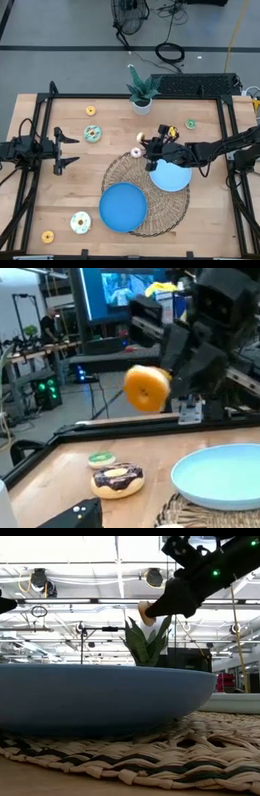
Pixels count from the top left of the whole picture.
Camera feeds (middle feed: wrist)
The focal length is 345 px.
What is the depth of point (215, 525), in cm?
40.7
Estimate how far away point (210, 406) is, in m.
0.748
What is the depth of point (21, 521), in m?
0.479
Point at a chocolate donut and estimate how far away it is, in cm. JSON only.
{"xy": [117, 479], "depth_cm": 51.1}
